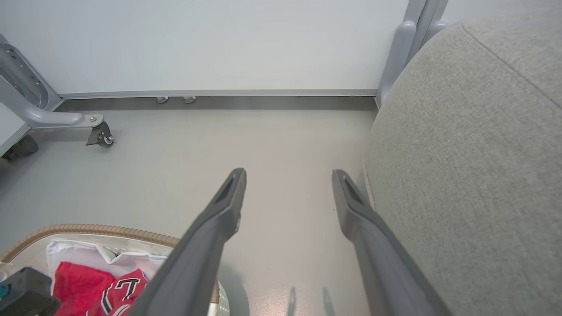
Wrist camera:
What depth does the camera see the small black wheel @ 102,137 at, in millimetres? 534
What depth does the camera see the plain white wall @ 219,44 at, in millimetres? 478
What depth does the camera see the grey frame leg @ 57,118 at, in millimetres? 518
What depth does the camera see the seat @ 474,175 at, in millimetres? 138
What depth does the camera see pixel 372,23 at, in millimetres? 427
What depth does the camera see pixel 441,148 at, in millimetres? 167
